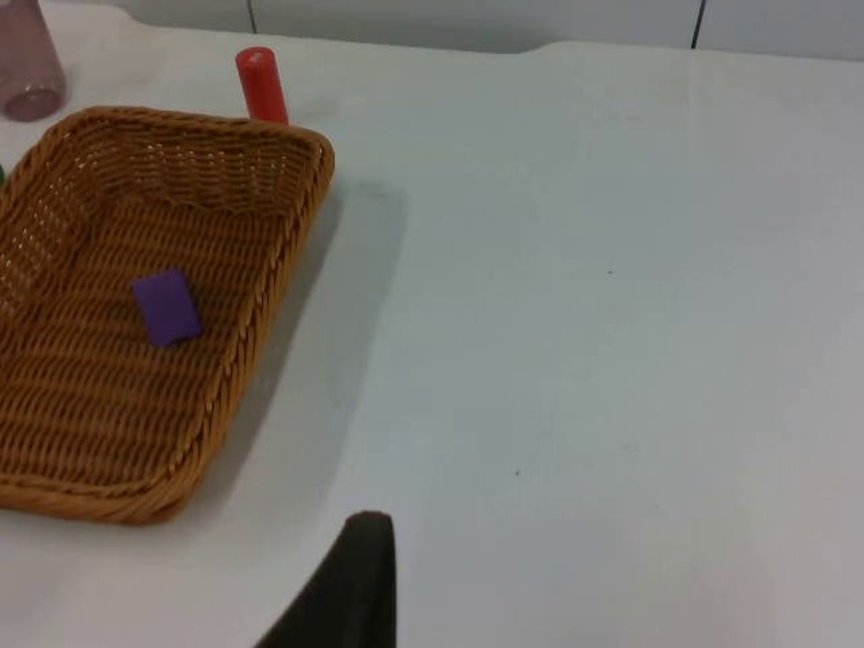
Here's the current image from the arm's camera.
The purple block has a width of three centimetres.
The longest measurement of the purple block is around four centimetres.
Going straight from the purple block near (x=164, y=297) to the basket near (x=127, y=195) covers thirteen centimetres.
